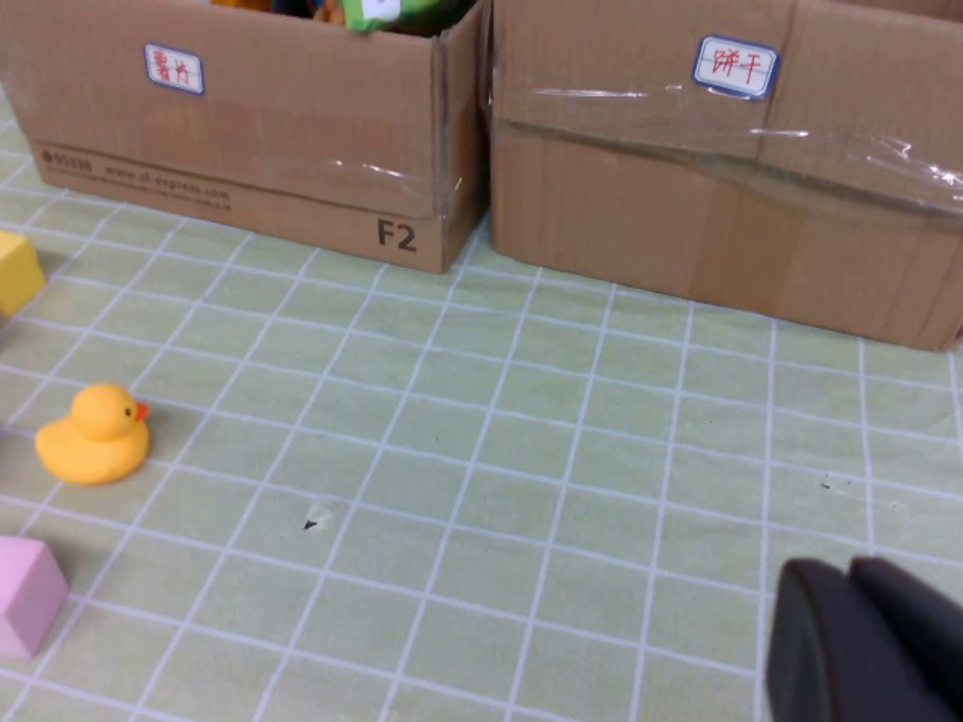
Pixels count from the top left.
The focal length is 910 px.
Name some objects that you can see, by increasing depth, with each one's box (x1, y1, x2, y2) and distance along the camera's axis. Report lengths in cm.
yellow rubber duck: [36, 384, 150, 486]; 43.7 cm
brown cardboard box: [494, 0, 963, 349]; 46.1 cm
brown cardboard box: [0, 0, 486, 272]; 52.2 cm

